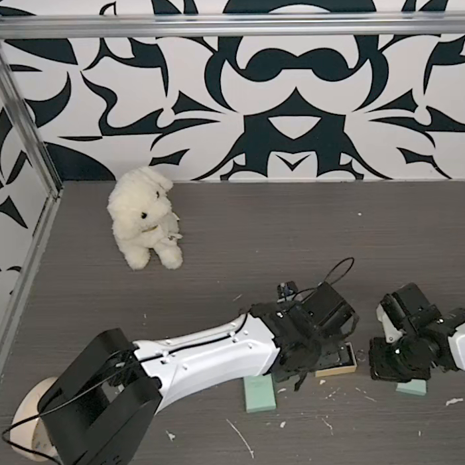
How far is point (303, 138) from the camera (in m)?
1.176
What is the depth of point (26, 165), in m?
1.165
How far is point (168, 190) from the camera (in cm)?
100.6
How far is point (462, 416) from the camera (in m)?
0.885
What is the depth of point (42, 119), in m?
1.129
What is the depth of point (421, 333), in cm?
69.9
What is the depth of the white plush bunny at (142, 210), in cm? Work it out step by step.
Physical size ≈ 17.9 cm
Opposite edges: (134, 167), (149, 253)
Size in the image = sqrt((149 - 134)^2 + (253 - 167)^2) = 87 px
Focal length ≈ 500 px
Depth = focal length * physical size / size in the image = 500 * 17.9 / 87 = 102.9 cm
